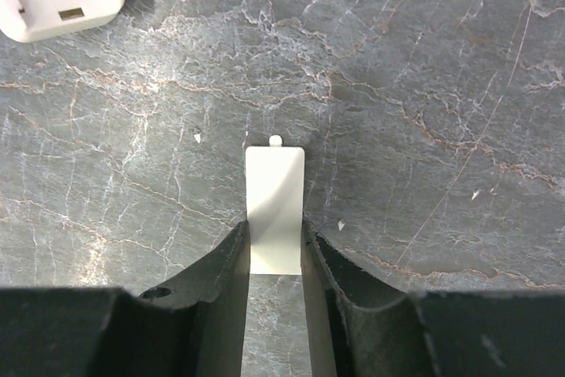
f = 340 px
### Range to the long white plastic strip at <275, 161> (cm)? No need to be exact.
14

